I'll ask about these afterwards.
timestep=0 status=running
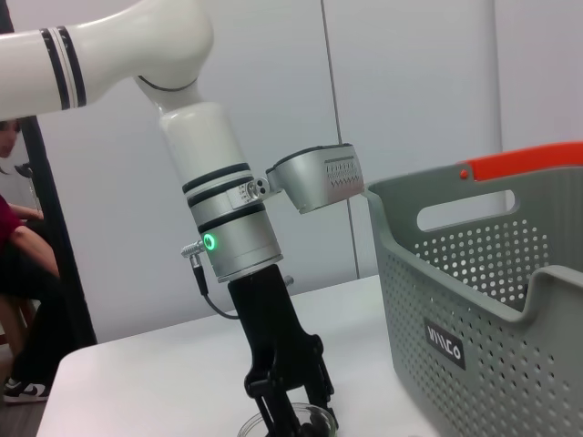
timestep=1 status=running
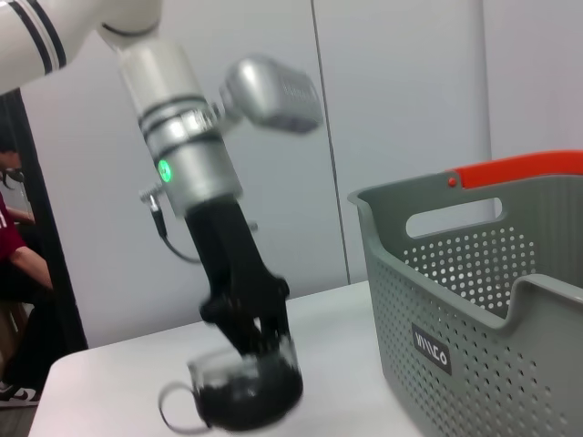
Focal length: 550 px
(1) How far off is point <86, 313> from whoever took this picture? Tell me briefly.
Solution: 775 mm.
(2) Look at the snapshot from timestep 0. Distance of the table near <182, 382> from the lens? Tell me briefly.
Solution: 600 mm, roughly.
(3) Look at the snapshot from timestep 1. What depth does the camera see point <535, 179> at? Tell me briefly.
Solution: 579 mm.
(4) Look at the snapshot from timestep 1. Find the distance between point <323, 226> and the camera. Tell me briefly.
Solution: About 818 mm from the camera.
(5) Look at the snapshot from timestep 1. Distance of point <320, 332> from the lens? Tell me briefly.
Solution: Roughly 679 mm.
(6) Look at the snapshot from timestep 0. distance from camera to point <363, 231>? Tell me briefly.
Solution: It's about 824 mm away.
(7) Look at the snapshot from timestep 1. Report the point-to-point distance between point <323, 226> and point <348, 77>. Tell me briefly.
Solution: Close to 215 mm.
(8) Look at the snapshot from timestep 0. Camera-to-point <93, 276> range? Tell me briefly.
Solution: It's roughly 763 mm from the lens.
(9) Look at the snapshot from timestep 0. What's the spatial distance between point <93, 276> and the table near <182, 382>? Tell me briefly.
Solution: About 247 mm apart.
